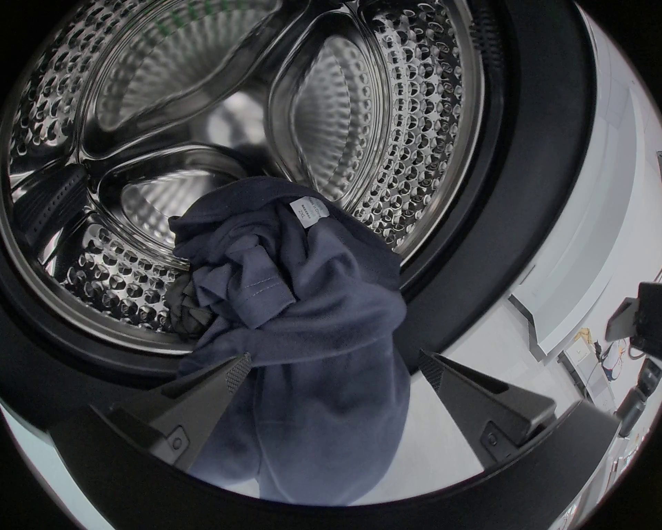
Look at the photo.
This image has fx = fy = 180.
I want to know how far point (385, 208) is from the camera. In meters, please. 0.298
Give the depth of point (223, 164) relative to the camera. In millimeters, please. 204
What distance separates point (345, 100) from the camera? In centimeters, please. 22.4
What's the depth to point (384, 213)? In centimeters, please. 30.0
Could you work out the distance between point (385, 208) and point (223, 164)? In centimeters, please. 26.5
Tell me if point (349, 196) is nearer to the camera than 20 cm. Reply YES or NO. NO
